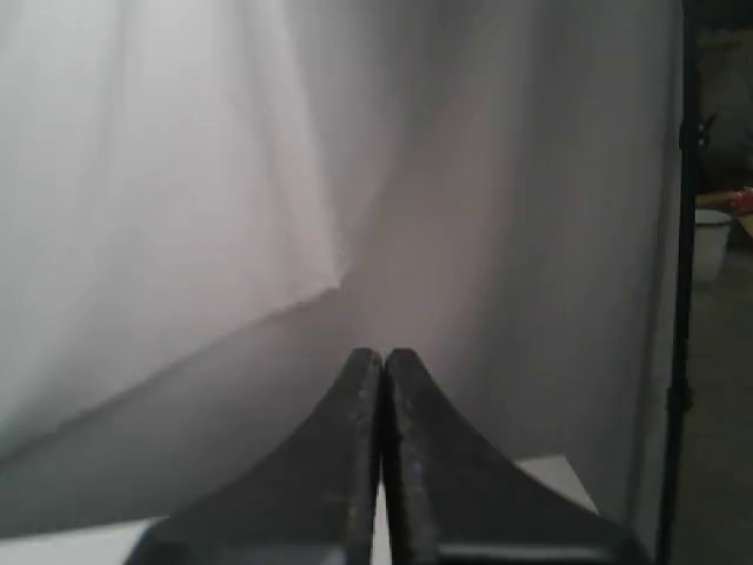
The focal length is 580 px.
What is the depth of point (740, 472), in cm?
162.6
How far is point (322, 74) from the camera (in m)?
0.687
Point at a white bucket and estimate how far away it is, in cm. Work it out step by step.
Location: (712, 224)
Endpoints: (710, 282), (713, 211)
Apparent size = sqrt((713 - 710)**2 + (282 - 211)**2) = 71 px
Physical size ~ 32.3 cm
Depth = focal length * physical size / apparent size = 580 * 32.3 / 71 = 263.9 cm
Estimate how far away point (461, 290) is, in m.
0.845
